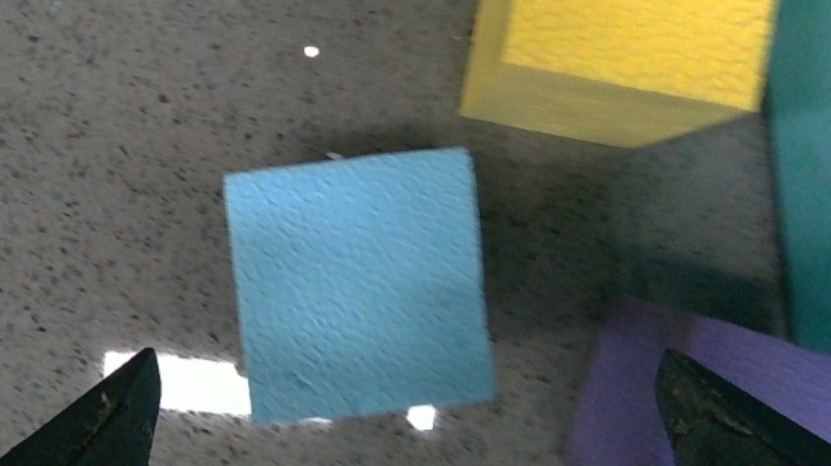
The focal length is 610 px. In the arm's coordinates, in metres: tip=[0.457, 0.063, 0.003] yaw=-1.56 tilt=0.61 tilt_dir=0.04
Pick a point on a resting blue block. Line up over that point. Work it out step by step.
Resting blue block: at (357, 251)
Spot straight below the gripper: (386, 346)
Error right in the image ≈ -0.006 m
Error up in the image ≈ 0.021 m
Image right, in the arm's axes = (cos(yaw), sin(yaw)) = (cos(-1.56), sin(-1.56)) = (0.011, -1.000)
Image up, in the arm's axes = (-sin(yaw), cos(yaw)) = (1.000, 0.011)
Move = error right · image right + error up · image up = -0.006 · (0.011, -1.000) + 0.021 · (1.000, 0.011) = (0.021, 0.006) m
Target = tip + move = (0.457, 0.063) + (0.021, 0.006) = (0.478, 0.069) m
Length of the move = √(0.021² + 0.006²) = 0.022 m
Lined up before the move (within 0.02 m)? 0.022 ≥ 0.02, so no
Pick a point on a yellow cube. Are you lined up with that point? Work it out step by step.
Yellow cube: at (624, 29)
Spot straight below the gripper: (386, 346)
Error right in the image ≈ 0.048 m
Error up in the image ≈ 0.066 m
Image right, in the arm's axes = (cos(yaw), sin(yaw)) = (cos(-1.56), sin(-1.56)) = (0.011, -1.000)
Image up, in the arm's axes = (-sin(yaw), cos(yaw)) = (1.000, 0.011)
Move = error right · image right + error up · image up = 0.048 · (0.011, -1.000) + 0.066 · (1.000, 0.011) = (0.067, -0.047) m
Target = tip + move = (0.457, 0.063) + (0.067, -0.047) = (0.524, 0.016) m
Length of the move = √(0.067² + (-0.047)²) = 0.082 m
Lined up (within 0.02 m)? 0.082 ≥ 0.02, so no
